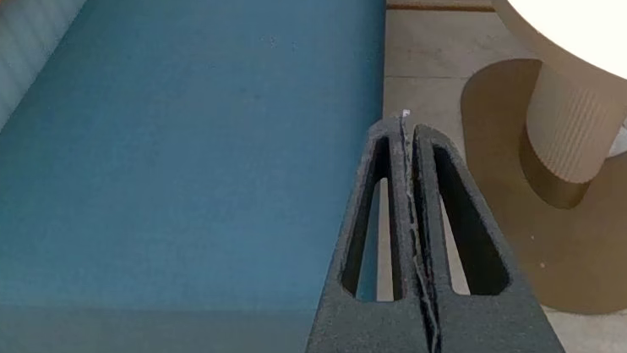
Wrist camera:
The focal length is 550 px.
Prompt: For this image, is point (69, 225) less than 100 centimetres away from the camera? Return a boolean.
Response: true

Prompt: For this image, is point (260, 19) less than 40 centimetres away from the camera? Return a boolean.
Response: false

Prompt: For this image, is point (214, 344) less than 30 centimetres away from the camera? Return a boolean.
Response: false

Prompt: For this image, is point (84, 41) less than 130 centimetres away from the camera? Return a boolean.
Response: true

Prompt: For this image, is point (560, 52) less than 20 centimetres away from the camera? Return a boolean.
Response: false

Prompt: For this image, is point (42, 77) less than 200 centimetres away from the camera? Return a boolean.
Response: true

